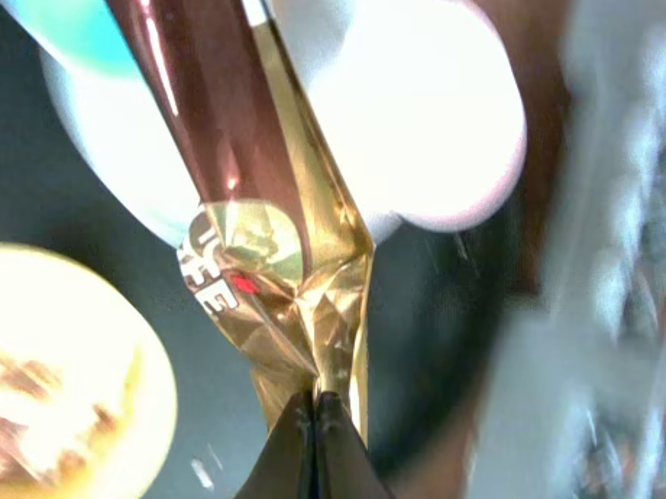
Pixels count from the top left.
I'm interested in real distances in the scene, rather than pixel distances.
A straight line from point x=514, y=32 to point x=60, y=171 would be 0.28 m long.
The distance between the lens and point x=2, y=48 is 0.21 m.
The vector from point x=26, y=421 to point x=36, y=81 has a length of 0.16 m.
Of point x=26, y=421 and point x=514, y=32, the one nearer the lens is point x=26, y=421.
